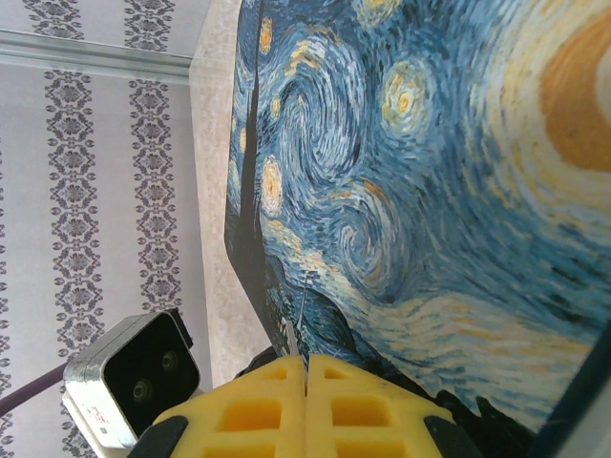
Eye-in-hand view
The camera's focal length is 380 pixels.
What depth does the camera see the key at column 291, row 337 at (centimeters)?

13.4 centimeters

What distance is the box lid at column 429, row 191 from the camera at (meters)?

0.074 meters

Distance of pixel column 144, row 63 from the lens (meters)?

0.698 meters

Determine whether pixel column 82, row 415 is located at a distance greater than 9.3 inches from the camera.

Nope

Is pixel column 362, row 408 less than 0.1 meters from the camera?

Yep

